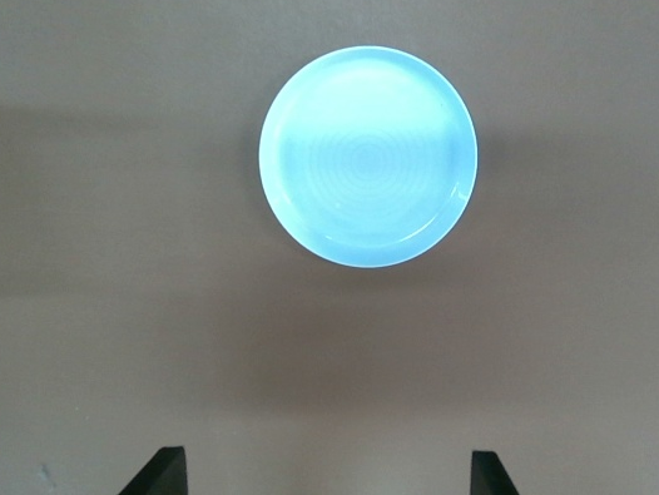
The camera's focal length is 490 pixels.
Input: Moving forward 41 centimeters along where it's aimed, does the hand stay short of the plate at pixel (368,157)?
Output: nope
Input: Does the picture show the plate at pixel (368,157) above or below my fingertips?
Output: above
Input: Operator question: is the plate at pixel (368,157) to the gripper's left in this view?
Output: nope
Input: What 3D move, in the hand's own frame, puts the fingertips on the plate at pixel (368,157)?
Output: 1.7 centimeters right, 14.2 centimeters up, 28.2 centimeters forward
